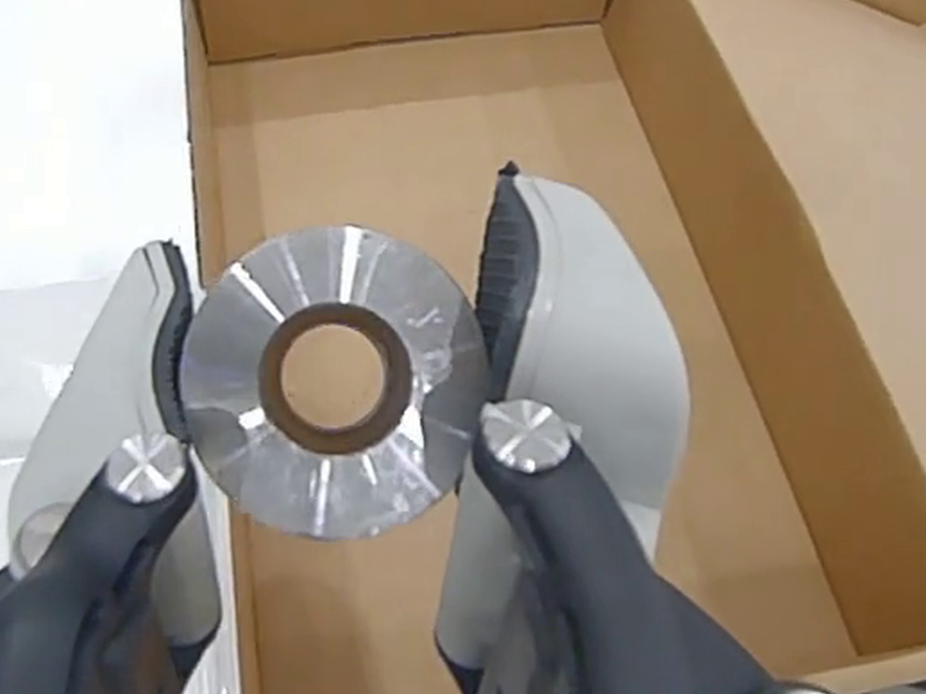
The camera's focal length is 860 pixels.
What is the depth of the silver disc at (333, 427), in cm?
11.1
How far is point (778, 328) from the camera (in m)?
0.318
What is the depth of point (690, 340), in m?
0.347
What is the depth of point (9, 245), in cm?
37.7
